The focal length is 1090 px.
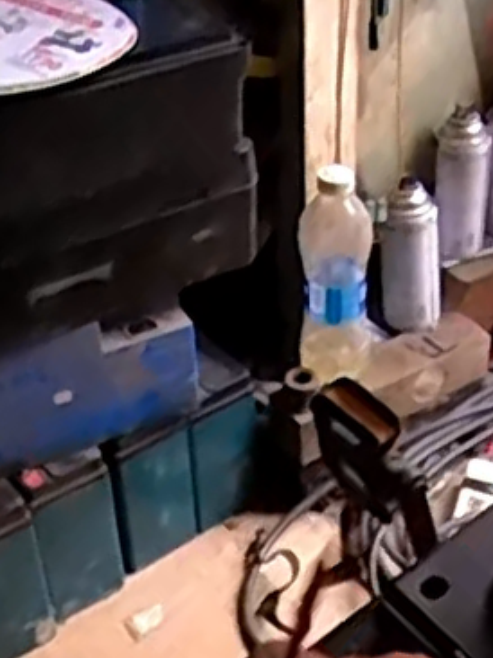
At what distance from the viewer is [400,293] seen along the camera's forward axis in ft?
3.69

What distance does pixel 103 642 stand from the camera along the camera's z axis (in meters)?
1.00

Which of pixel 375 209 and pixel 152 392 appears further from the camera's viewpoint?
pixel 375 209

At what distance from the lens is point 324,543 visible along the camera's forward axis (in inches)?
40.56

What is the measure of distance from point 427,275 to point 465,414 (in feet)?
0.52

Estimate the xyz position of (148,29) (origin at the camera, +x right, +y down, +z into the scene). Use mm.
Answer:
(-76, -236, 860)

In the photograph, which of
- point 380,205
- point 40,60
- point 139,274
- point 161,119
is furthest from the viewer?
point 380,205

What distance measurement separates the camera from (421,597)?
571mm

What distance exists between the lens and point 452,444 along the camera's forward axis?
3.757 ft

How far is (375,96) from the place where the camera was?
103.2 centimetres

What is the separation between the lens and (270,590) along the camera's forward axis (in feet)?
3.35

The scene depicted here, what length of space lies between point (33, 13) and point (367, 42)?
1.025 ft

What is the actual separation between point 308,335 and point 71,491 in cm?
28.3

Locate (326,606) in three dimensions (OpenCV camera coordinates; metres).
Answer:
(0.075, 0.258, 1.011)

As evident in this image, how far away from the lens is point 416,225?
1.09 metres

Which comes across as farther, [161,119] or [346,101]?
[346,101]

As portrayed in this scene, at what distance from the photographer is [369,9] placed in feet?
3.15

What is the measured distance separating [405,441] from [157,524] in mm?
281

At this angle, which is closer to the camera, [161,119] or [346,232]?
[161,119]

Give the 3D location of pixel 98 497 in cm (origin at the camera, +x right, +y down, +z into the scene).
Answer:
(-12.9, 14.7, 97.3)

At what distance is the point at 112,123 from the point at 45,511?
35.4 centimetres

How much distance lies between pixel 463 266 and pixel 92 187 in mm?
464

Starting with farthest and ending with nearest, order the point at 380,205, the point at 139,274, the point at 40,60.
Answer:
the point at 380,205 → the point at 139,274 → the point at 40,60
